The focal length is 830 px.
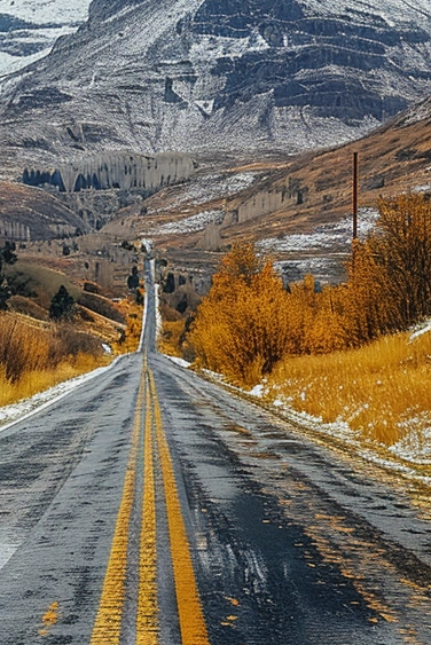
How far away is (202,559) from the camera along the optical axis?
585 cm

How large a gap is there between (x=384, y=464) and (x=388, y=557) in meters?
5.34

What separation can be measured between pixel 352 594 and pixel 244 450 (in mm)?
7189

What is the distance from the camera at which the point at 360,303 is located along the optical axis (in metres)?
24.9

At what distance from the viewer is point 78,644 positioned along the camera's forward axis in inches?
158

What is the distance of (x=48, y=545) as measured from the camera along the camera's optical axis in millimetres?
6270

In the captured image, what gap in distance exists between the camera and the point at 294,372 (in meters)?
25.2

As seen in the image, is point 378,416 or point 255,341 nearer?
point 378,416

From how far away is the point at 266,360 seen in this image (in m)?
30.0

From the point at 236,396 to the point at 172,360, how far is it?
4012 centimetres

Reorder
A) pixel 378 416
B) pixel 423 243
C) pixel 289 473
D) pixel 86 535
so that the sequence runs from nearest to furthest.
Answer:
pixel 86 535, pixel 289 473, pixel 378 416, pixel 423 243

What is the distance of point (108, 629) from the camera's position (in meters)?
4.24

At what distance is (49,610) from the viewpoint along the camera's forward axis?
4.63 meters

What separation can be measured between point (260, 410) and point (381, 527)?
13261mm

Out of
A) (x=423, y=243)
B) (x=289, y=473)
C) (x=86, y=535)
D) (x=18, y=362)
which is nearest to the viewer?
(x=86, y=535)

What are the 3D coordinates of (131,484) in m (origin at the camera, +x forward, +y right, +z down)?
(9.05, -0.93, 1.79)

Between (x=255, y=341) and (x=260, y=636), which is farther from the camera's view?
(x=255, y=341)

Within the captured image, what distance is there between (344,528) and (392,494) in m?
2.01

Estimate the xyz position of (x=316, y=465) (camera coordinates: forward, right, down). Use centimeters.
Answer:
(1087, 129, 186)

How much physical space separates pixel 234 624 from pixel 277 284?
1035 inches

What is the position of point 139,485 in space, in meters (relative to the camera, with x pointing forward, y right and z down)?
(8.97, -0.84, 1.78)

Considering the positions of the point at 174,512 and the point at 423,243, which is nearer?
the point at 174,512

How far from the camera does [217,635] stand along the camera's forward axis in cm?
423
